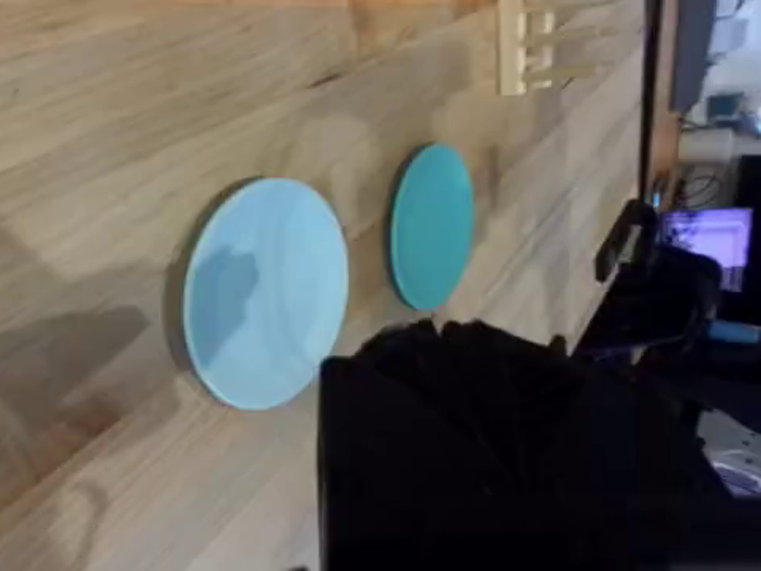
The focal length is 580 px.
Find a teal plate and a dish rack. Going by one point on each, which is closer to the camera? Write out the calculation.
Teal plate: at (433, 226), depth ≈ 40.6 cm
Dish rack: at (536, 53), depth ≈ 50.2 cm
Comparison: 40.6 < 50.2
Closer: teal plate
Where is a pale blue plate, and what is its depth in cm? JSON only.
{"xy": [267, 289], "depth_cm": 28.6}
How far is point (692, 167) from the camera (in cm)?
214.5
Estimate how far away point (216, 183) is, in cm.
25.6
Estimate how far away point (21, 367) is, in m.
0.201
